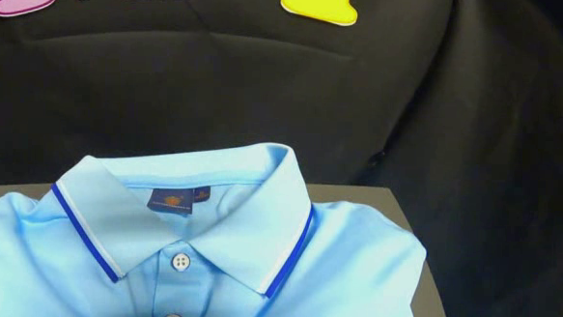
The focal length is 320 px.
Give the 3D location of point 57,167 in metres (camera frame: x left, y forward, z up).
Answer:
(0.470, 0.557, 0.000)

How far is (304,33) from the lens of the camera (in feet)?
1.883

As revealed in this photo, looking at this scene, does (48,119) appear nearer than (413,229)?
Yes

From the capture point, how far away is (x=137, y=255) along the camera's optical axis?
151 mm

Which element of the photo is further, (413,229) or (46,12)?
(413,229)

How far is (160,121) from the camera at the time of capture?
0.592m

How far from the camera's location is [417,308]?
0.179 meters

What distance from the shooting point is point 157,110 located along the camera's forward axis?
578mm

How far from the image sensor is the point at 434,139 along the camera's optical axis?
69.0 centimetres

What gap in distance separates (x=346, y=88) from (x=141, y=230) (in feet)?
1.980

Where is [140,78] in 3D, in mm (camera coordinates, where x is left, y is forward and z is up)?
(240, 527, 179)

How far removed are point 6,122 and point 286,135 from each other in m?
0.589

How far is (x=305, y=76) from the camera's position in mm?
632

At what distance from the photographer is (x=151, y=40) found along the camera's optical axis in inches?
19.34

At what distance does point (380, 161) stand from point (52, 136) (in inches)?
30.28

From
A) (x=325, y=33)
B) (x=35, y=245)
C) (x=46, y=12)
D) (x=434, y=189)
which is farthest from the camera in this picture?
(x=434, y=189)

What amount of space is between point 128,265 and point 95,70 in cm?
48.6

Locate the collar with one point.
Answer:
(129, 209)
